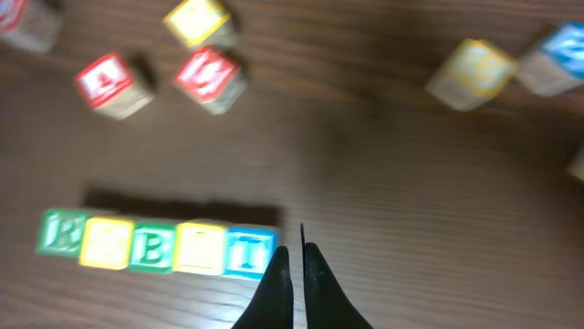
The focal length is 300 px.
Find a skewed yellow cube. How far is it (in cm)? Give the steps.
Position in the image: (106, 246)
Edges: (103, 267), (110, 217)
Apparent size = sqrt((110 - 103)^2 + (267 - 217)^2) = 50 px
Physical size ≈ 3.2 cm
Distance = focal length * physical size / apparent size = 300 * 3.2 / 50 = 19.2 cm
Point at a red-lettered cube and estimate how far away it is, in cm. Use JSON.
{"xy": [114, 90], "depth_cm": 19.9}
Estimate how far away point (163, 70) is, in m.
0.23
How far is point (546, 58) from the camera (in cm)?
18.8
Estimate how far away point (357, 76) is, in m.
0.22
